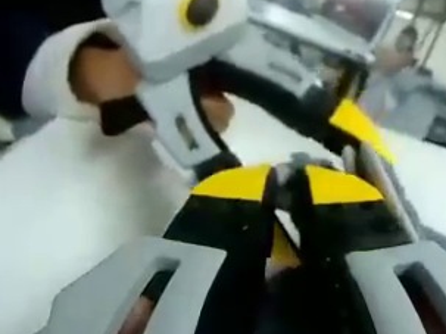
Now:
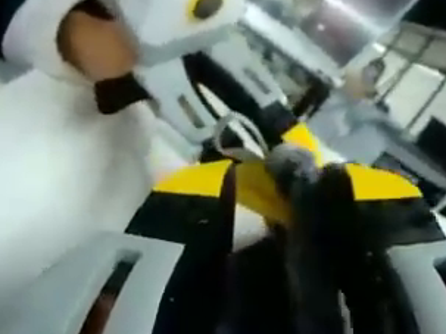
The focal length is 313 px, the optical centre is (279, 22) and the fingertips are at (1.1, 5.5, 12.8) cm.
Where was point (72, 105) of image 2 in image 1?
[96, 143]
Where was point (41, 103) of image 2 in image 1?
[69, 149]
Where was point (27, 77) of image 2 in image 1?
[49, 126]
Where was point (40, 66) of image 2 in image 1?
[61, 113]
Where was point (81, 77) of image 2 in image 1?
[96, 111]
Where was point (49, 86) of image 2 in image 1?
[72, 129]
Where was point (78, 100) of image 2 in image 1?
[99, 137]
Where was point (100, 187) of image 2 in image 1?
[139, 224]
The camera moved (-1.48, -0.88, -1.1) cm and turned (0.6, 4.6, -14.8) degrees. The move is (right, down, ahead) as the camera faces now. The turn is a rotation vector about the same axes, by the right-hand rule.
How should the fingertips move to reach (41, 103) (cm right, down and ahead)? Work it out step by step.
Match in image 1: (69, 149)
Lens distortion: too large to triangulate
Depth: about 17.0 cm
Right of the camera: about -17.0 cm
Down from the camera: about 5.8 cm
Offset = (right, down, depth) - fingertips = (-17.0, 5.8, 17.0) - (1.1, 5.5, 12.8) = (-18.1, 0.3, 4.2) cm
If I closed now, would that point be between the fingertips? no
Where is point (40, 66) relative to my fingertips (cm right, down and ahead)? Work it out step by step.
Match in image 1: (61, 113)
Lens distortion: significant, but it mostly cancels in the depth
Corrected for the turn = (61, 113) rotated by (-0.6, -4.6, 14.8) degrees = (3, 56)
Parallax in x = 3 - 40 = -37 px
Pixels from centre = 3 - 279 = -276 px
Depth = (focal length * move right - pixels from centre * move ahead) / parallax = (313 * (-1.48) - (-276) * (-1.1)) / (-37) = (-463.24 - 303.6) / (-37) = -766.84 / (-37) = 20.7 cm
Right of the camera: about -20.4 cm
Down from the camera: about 3.8 cm
Offset = (right, down, depth) - fingertips = (-20.4, 3.8, 20.7) - (1.1, 5.5, 12.8) = (-21.5, -1.7, 7.9) cm
If I closed now, would that point be between the fingertips? no
